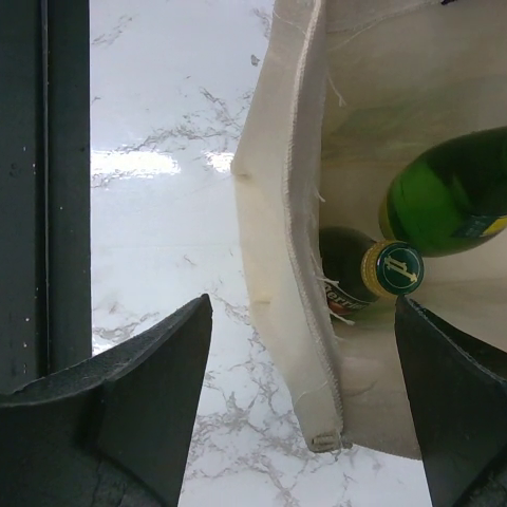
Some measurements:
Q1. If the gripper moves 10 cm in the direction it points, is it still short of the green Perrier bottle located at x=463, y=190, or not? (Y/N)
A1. N

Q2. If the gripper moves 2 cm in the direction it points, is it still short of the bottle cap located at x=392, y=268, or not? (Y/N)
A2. Y

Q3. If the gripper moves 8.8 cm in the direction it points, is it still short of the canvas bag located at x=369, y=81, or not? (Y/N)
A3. Y

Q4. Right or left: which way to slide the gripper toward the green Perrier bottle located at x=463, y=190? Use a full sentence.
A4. The green Perrier bottle located at x=463, y=190 lies to the gripper's right.

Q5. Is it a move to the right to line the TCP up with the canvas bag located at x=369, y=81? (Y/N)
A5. Y

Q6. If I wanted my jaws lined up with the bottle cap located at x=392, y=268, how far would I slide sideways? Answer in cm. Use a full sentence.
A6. The lateral offset of the bottle cap located at x=392, y=268 from the gripper fingertips is 4.1 cm right.

